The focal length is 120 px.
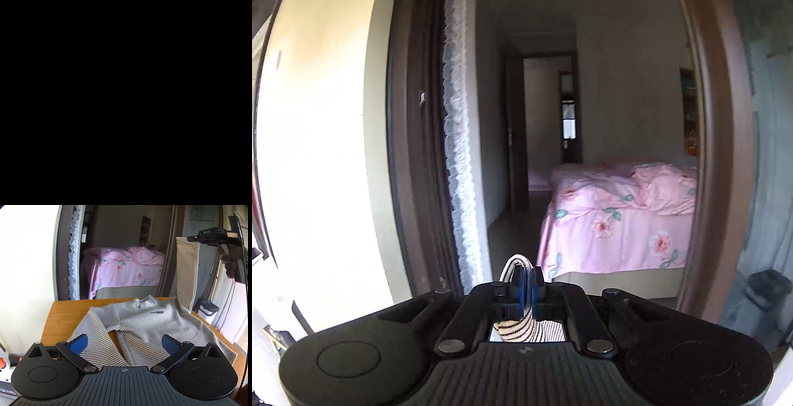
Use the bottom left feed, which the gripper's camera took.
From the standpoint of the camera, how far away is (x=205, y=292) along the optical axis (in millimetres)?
1289

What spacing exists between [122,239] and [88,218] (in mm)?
1428

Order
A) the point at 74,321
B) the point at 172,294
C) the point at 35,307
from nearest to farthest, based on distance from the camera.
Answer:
1. the point at 74,321
2. the point at 35,307
3. the point at 172,294

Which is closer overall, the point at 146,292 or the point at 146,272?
the point at 146,272

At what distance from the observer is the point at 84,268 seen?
84.60 inches

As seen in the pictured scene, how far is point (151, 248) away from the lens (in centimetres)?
332.7

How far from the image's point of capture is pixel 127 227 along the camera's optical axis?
9.570ft

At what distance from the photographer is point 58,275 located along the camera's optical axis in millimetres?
519

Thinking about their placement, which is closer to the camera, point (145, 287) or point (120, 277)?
point (120, 277)

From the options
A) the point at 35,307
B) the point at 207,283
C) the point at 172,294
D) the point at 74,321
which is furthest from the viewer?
the point at 207,283

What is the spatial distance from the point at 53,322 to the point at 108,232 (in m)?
3.342

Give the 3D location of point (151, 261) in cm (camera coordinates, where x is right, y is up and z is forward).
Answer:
(32.1, 54.8, 131.4)

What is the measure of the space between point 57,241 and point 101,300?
381 mm

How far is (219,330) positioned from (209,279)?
2.223 feet

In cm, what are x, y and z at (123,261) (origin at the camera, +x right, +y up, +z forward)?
(-2.1, 50.9, 122.7)

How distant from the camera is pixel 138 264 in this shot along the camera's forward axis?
1.315 m

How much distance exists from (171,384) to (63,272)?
24.84 inches

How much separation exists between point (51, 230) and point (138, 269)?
1.141 m

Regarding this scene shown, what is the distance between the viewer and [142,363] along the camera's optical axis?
0.205m

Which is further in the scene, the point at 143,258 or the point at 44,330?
the point at 143,258

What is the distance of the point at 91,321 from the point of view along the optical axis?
0.282 meters

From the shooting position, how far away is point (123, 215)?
2660 millimetres

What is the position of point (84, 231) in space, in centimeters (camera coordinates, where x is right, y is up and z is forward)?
(-141.4, 263.0, 327.5)
